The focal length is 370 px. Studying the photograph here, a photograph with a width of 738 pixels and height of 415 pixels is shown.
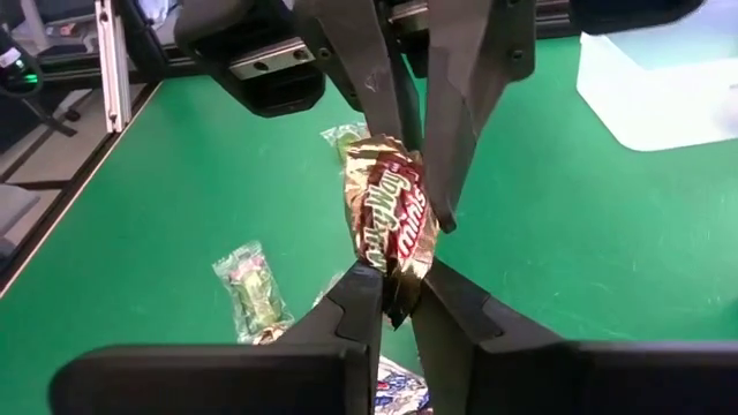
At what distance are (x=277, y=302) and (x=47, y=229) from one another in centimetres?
25.1

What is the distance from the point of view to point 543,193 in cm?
29.1

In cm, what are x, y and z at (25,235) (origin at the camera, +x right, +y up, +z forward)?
(-31.2, -2.6, 34.0)

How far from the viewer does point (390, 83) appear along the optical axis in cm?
11.5

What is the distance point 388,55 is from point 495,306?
82mm

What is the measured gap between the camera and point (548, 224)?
0.272 meters

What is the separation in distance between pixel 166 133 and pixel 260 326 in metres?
0.286

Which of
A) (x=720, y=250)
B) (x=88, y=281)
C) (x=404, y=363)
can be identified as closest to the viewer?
(x=404, y=363)

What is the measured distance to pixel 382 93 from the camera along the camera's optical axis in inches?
4.55

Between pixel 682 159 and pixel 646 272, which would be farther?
pixel 682 159

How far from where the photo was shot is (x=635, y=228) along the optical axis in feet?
0.854

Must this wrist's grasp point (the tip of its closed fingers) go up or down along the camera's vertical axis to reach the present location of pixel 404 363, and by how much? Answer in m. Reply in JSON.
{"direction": "down", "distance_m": 0.073}

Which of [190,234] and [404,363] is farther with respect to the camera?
[190,234]

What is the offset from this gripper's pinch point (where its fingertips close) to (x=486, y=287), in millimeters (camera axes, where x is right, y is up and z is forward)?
(67, -34, 137)

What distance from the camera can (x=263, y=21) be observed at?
149mm

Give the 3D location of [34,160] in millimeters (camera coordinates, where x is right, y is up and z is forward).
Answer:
(-1817, 252, 2028)

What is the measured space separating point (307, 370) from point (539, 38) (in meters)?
0.507

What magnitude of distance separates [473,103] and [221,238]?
24.6 centimetres

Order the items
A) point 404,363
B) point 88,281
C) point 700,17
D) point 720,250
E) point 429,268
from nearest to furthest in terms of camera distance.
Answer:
point 429,268 → point 404,363 → point 720,250 → point 88,281 → point 700,17

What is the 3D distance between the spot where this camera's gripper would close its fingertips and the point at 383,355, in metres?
0.136

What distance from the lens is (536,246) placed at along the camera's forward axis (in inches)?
10.30

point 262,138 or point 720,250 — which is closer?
point 720,250

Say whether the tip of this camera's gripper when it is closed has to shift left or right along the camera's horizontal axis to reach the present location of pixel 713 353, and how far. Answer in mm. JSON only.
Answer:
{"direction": "right", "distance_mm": 23}

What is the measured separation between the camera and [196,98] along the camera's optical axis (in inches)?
18.17

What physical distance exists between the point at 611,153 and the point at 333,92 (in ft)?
0.921

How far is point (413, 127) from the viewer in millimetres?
127

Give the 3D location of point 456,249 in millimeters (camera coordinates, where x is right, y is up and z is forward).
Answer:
(63, -30, 269)
